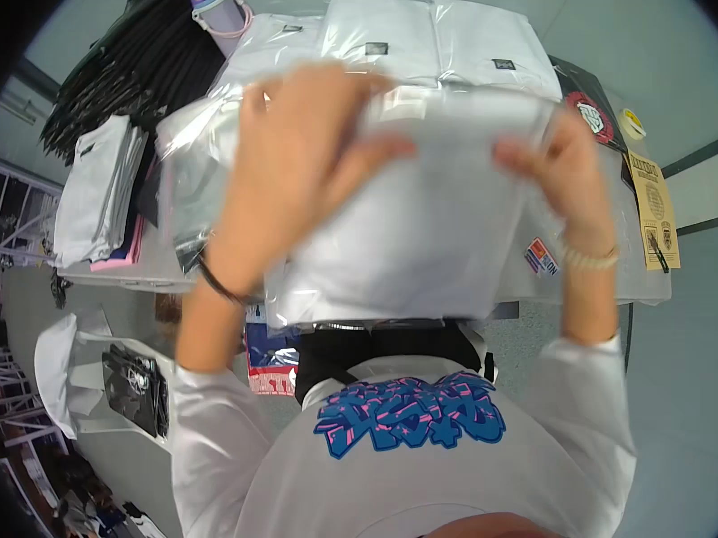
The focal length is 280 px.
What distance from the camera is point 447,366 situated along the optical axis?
1.504 feet

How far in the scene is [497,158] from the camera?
0.145m

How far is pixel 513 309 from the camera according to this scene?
903 millimetres

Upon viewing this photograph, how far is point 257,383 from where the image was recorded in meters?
1.002

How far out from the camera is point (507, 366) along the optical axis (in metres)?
0.980

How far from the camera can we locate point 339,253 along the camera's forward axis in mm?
243

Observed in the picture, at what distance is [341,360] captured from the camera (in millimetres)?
545

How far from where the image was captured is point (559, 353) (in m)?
0.249

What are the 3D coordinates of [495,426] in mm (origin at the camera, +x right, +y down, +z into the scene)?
(117, 136, 189)

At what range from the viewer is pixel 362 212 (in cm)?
19.9

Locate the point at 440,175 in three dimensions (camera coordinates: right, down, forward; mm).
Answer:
(50, -60, 161)

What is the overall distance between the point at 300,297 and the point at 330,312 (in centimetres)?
5.0

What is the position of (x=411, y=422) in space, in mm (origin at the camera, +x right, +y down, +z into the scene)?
(44, 134, 210)

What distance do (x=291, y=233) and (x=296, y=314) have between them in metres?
0.278

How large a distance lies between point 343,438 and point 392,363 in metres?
0.296
